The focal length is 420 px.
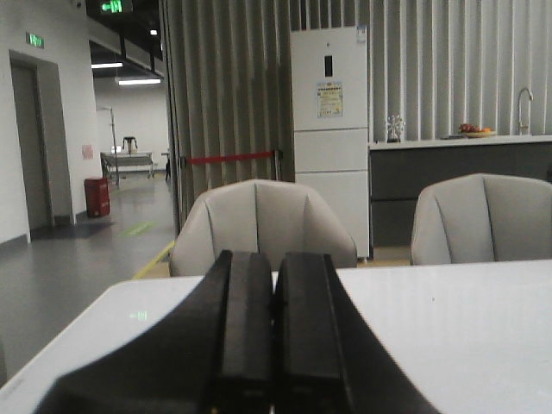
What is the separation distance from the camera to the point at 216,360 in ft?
0.24

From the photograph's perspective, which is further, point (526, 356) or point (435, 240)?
point (435, 240)

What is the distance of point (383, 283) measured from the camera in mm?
824

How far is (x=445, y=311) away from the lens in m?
0.69

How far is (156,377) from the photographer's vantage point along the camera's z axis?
67 mm

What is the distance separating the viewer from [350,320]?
88 millimetres

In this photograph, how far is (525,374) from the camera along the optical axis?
0.50 m

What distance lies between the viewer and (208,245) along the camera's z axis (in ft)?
3.72

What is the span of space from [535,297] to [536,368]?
25.3cm

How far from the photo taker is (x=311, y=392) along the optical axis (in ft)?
0.23

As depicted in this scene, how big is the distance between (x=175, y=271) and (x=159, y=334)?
1.01 m

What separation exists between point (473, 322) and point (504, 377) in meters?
0.15

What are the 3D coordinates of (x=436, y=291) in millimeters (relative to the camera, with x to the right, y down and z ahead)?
(292, 188, 776)

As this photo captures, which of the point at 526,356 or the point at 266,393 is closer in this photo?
the point at 266,393

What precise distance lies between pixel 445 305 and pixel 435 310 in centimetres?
2.9

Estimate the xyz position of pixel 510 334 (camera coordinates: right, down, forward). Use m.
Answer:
(0.328, 0.206, 0.599)

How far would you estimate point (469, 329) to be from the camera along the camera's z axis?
0.62m

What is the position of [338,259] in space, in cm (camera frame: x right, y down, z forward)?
(16.0, 18.5, 109.6)

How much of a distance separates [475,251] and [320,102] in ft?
7.42

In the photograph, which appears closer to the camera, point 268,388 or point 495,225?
point 268,388

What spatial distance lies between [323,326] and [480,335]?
2.012 ft

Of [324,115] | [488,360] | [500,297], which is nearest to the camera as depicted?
[488,360]

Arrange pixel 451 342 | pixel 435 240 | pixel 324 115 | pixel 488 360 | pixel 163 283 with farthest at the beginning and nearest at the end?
1. pixel 324 115
2. pixel 435 240
3. pixel 163 283
4. pixel 451 342
5. pixel 488 360
